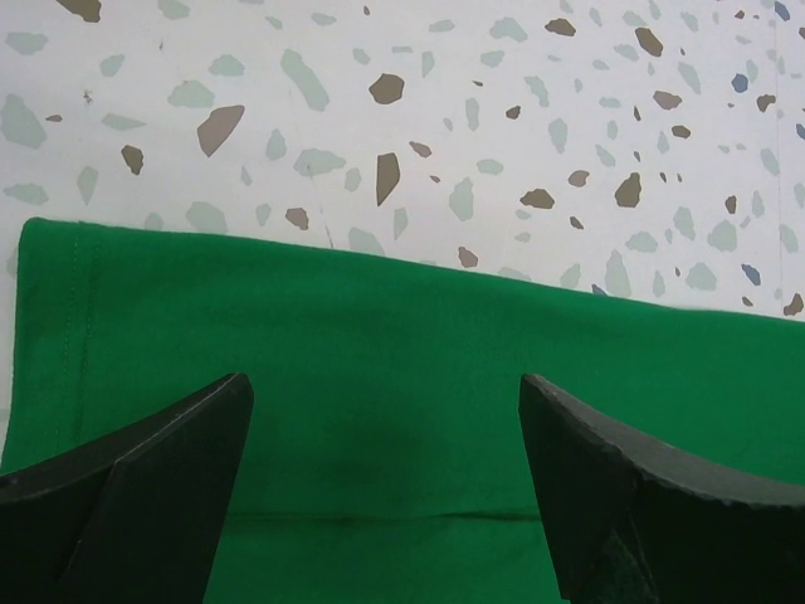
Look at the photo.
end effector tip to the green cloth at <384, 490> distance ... 0.065 meters
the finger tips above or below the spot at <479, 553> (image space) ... above
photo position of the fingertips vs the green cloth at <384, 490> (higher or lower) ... higher
